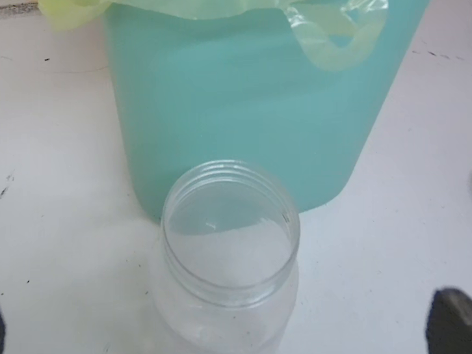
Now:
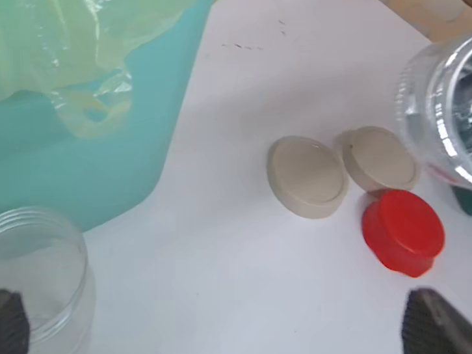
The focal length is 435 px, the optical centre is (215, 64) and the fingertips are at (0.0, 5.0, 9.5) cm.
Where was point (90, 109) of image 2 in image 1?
[331, 32]
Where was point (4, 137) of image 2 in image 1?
[223, 78]
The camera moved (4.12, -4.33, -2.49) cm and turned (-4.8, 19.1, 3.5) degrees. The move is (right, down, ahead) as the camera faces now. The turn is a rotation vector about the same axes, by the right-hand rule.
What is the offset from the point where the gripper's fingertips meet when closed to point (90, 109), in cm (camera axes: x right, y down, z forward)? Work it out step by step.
Same point in image 1: (331, 32)
Lens distortion: small
With the camera's turn undone = (331, 32) rotated by (4.8, -19.1, -3.5) degrees = (180, -6)
Shift in y = -6 - 109 = -115 px
Pixels from centre = -6 - 64 = -70 px
Depth = (focal length * move down - pixels from centre * move ahead) / shift = (435 * (-4.33) - (-70) * (-2.49)) / (-115) = (-1883.55 - 174.3) / (-115) = -2057.85 / (-115) = 17.9 cm
Right of the camera = (x - centre x) * depth / focal length = (90 - 215) * 17.9 / 435 = -5.1 cm
Down from the camera = (y - centre y) * depth / focal length = (109 - 64) * 17.9 / 435 = 1.9 cm
Offset = (right, down, depth) - fingertips = (-5.1, 1.9, 17.9) - (0.0, 5.0, 9.5) = (-5.1, -3.1, 8.4) cm
Between the fingers? no
